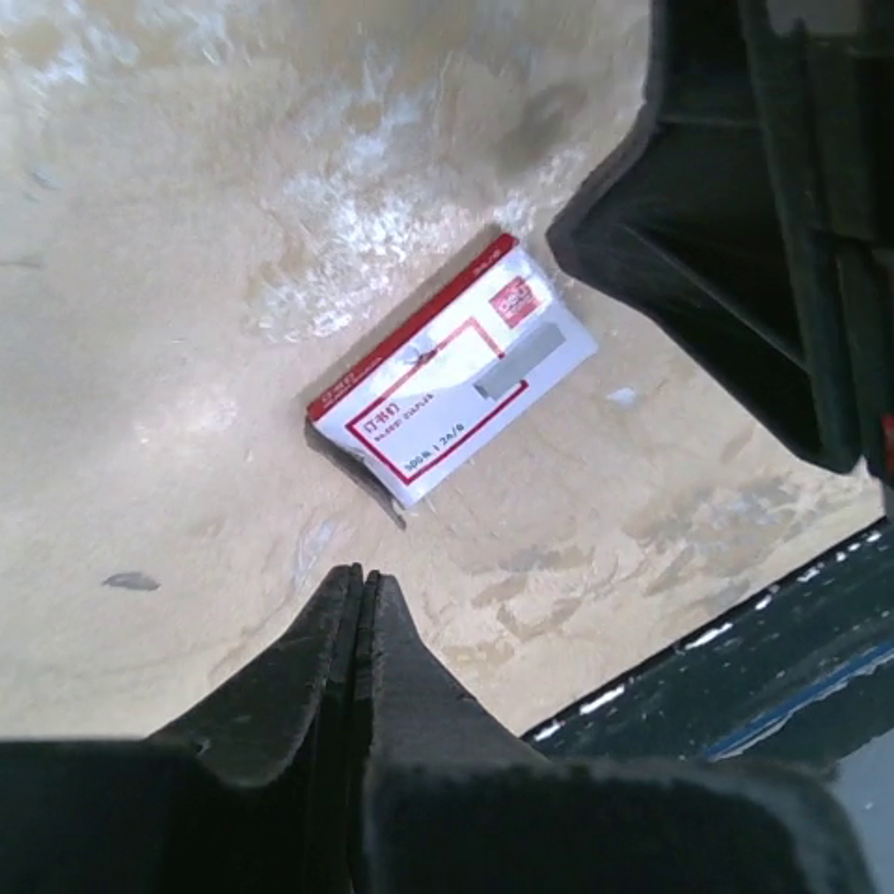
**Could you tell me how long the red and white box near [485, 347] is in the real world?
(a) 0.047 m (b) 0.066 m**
b

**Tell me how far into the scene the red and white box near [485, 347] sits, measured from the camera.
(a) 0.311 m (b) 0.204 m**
b

